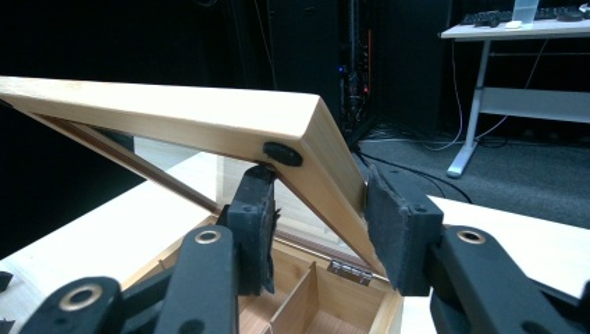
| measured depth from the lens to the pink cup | Not in frame. |
